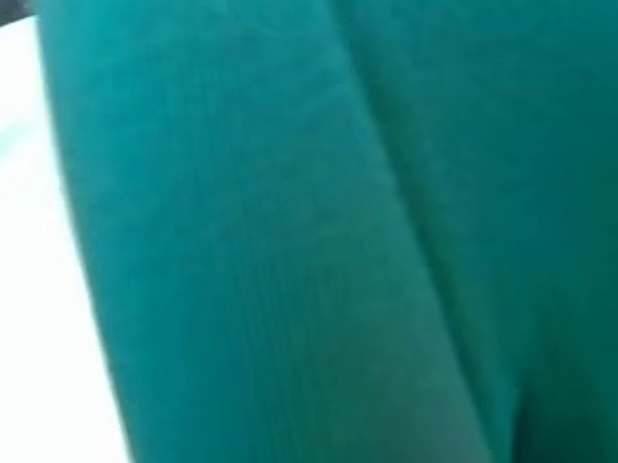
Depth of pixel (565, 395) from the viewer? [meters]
Close to 0.060 m.

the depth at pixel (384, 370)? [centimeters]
Pixel (384, 370) sits about 5.3 cm away.

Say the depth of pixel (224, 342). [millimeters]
Its depth is about 52 mm.

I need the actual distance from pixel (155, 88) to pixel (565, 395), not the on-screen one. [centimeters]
Around 4.0 cm.

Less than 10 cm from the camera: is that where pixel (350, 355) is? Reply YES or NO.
YES

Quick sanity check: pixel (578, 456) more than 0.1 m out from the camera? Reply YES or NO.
NO

